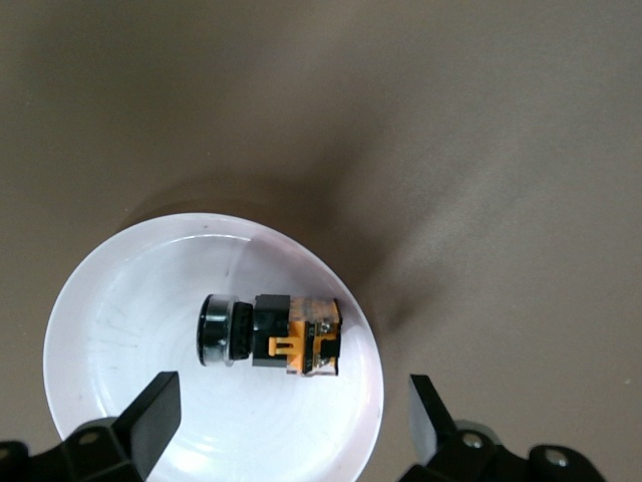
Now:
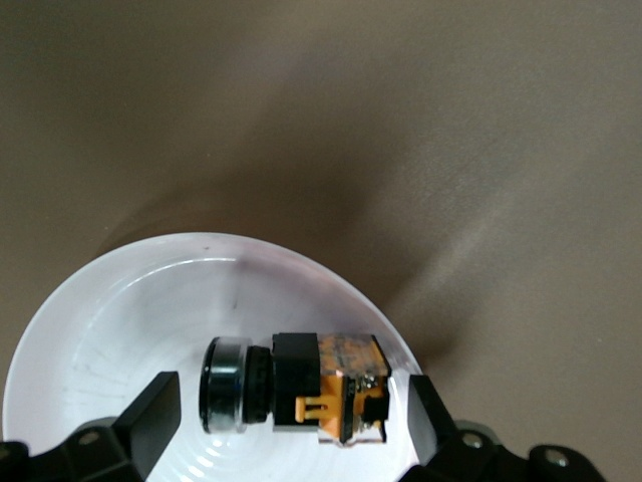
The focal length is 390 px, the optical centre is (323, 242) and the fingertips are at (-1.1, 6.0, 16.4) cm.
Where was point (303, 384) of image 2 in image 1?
[274, 328]
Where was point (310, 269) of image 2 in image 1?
[286, 245]
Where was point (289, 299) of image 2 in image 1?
[270, 268]
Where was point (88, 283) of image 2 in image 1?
[110, 254]
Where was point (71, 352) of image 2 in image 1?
[95, 309]
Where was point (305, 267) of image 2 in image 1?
[283, 243]
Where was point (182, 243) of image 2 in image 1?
[185, 222]
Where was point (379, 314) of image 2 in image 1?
[338, 281]
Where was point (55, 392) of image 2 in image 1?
[82, 341]
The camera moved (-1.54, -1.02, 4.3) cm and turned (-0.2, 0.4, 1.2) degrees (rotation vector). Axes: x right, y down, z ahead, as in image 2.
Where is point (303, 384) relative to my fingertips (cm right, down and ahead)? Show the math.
Match in image 1: (274, 328)
Lens distortion: small
Corrected for the turn = (274, 328) rotated by (0.2, -0.4, -1.2) degrees = (273, 328)
Shift in y = 328 - 384 = -56 px
Pixels from centre = 328 - 242 = 86 px
Depth = (focal length * move down - pixels from centre * move ahead) / shift = (390 * (-1.02) - 86 * 4.3) / (-56) = (-397.8 - 369.8) / (-56) = -767.6 / (-56) = 13.7 cm
Right of the camera = (x - centre x) * depth / focal length = (303 - 323) * 13.7 / 390 = -0.7 cm
Down from the camera = (y - centre y) * depth / focal length = (384 - 242) * 13.7 / 390 = 5.0 cm
From the fingertips = (right, down, depth) - fingertips = (-0.7, 5.0, 13.7) - (-1.1, 6.0, 16.4) = (0.4, -1.0, -2.7) cm
Is that point where the fingertips would close? maybe
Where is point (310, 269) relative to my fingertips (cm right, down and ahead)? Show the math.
Match in image 1: (286, 245)
Lens distortion: small
Corrected for the turn = (286, 245) rotated by (0.2, -0.4, -1.2) degrees = (283, 244)
Shift in x = 283 - 310 = -27 px
Pixels from centre = 283 - 323 = -40 px
Depth = (focal length * move right - pixels from centre * move ahead) / shift = (390 * (-1.54) - (-40) * 4.3) / (-27) = (-600.6 - (-172)) / (-27) = -428.6 / (-27) = 15.9 cm
Right of the camera = (x - centre x) * depth / focal length = (310 - 323) * 15.9 / 390 = -0.5 cm
Down from the camera = (y - centre y) * depth / focal length = (269 - 242) * 15.9 / 390 = 1.1 cm
From the fingertips = (right, down, depth) - fingertips = (-0.5, 1.1, 15.9) - (-1.1, 6.0, 16.4) = (0.6, -4.9, -0.5) cm
Is that point where the fingertips would close? no
